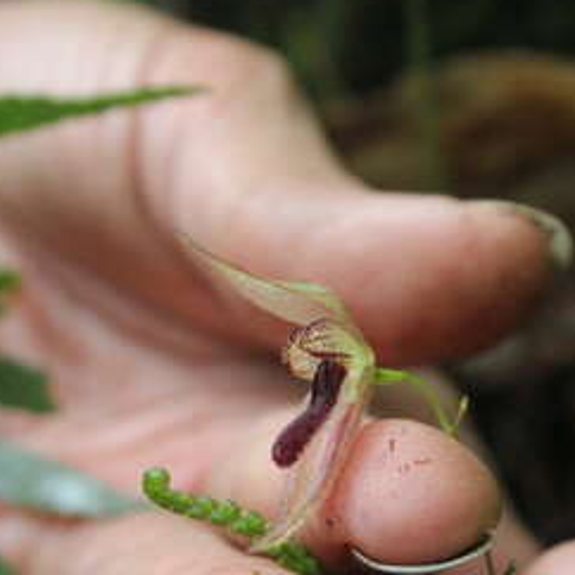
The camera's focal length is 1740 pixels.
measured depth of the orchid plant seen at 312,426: 19.8 cm
